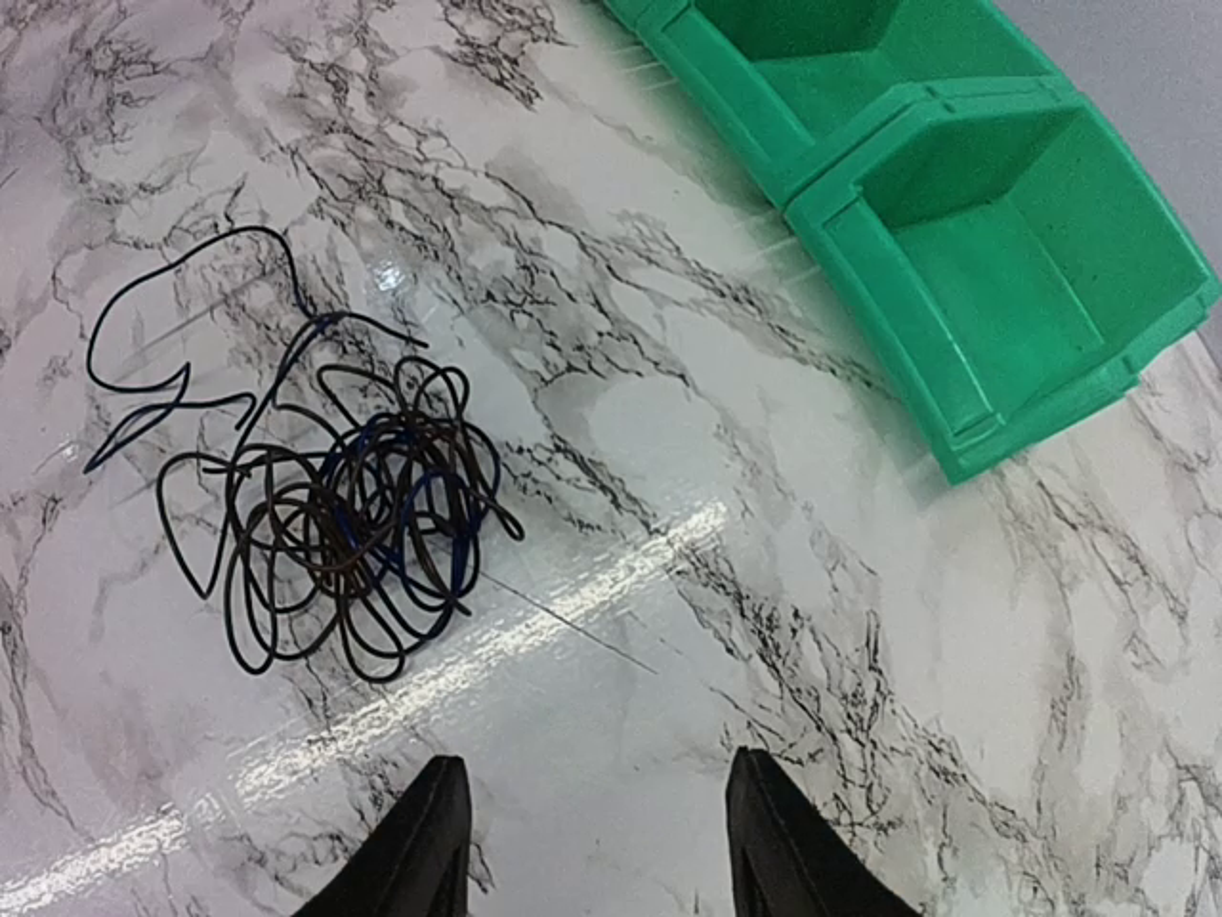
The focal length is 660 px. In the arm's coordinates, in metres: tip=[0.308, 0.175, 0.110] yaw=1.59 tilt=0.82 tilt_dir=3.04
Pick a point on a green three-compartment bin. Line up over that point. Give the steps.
Green three-compartment bin: pixel (1003, 249)
Going straight down, the gripper lands at: (554, 741)
Offset right in the picture ≈ 0.220 m
Offset up in the picture ≈ 0.209 m
Picture right, in the arm's axes = (cos(yaw), sin(yaw)) = (cos(1.59), sin(1.59)) = (-0.019, 1.000)
Picture up, in the arm's axes = (-sin(yaw), cos(yaw)) = (-1.000, -0.019)
Move = offset right * picture right + offset up * picture up = 0.220 * (-0.019, 1.000) + 0.209 * (-1.000, -0.019) = (-0.213, 0.216) m
New position = tip + move = (0.308, 0.175) + (-0.213, 0.216) = (0.095, 0.391) m
Distance to move = sqrt((-0.213)^2 + 0.216^2) = 0.303 m
Lined up before the move (within 0.02 m)? 0.303 >= 0.02, so no
